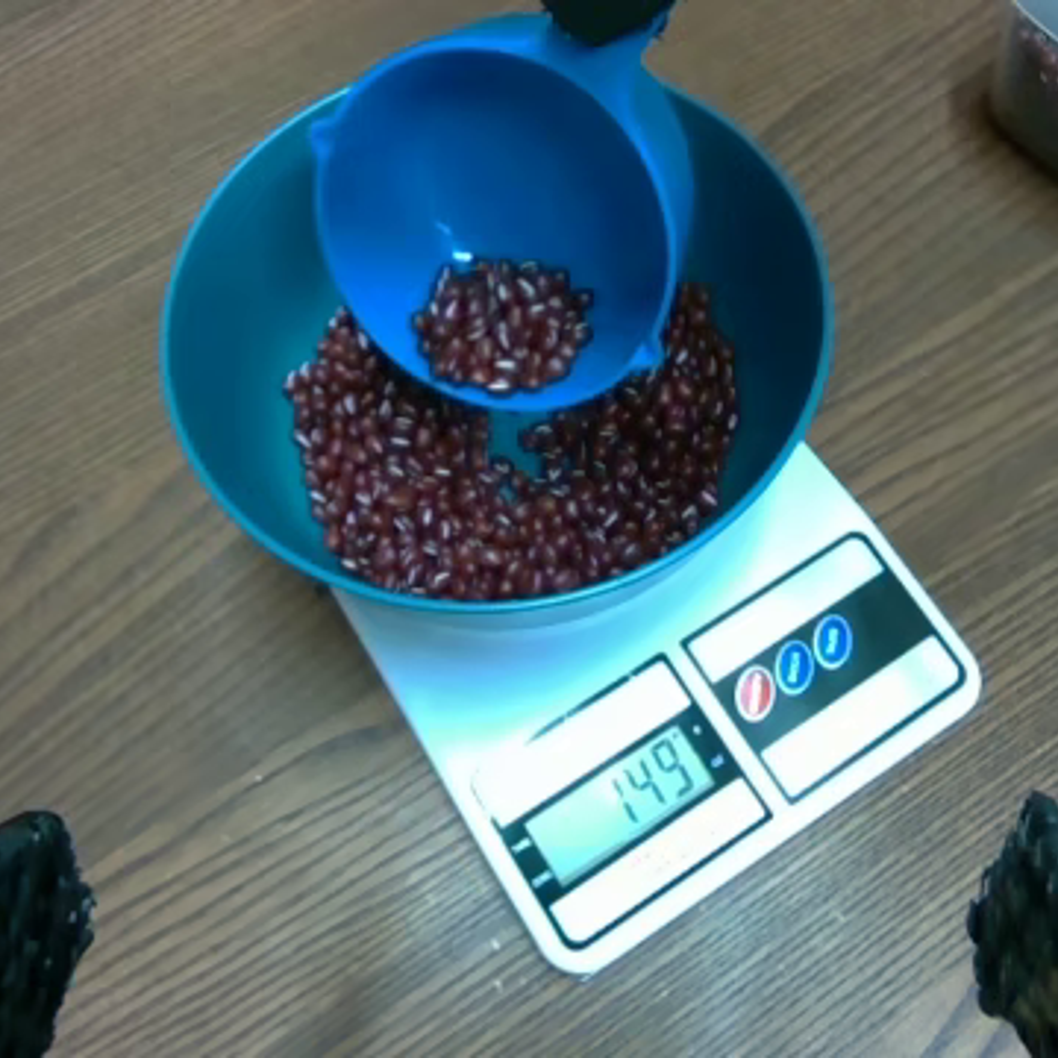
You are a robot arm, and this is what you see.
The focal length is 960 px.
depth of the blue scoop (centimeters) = 20.4
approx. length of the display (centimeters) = 5.1
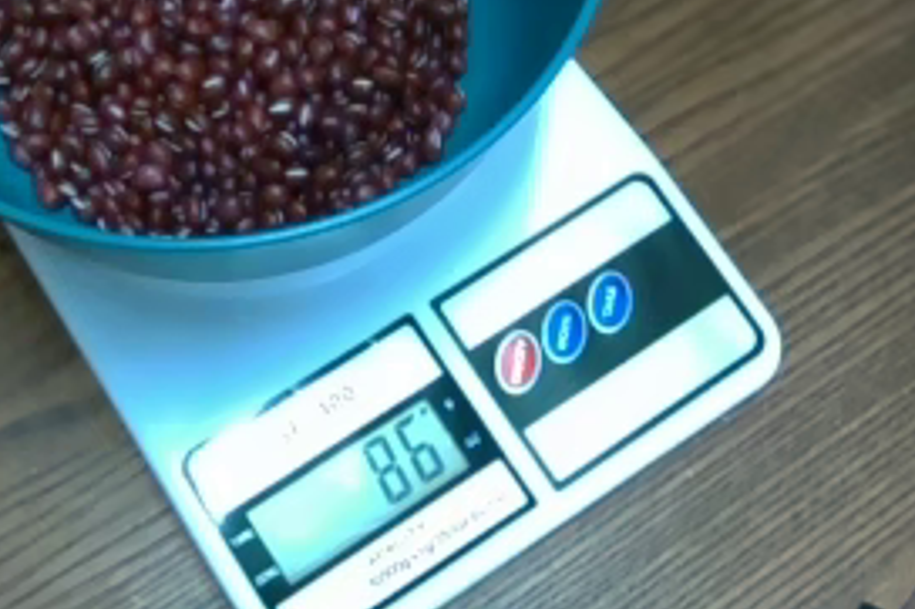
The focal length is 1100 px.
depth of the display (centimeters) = 26.3
